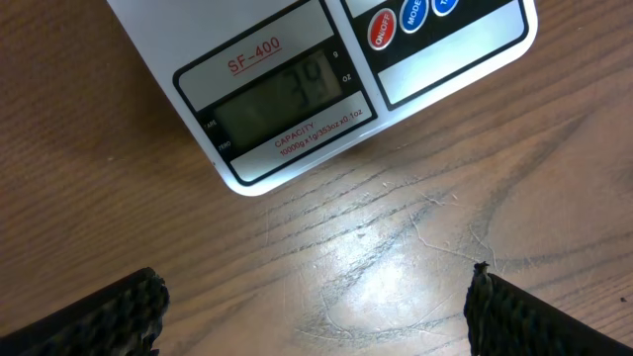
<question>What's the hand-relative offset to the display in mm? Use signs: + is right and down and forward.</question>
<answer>-25, -37, 63</answer>
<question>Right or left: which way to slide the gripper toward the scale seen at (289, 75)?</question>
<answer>left</answer>
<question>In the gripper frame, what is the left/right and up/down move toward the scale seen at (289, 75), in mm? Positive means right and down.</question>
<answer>-11, -52</answer>
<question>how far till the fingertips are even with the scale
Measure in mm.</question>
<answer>66</answer>
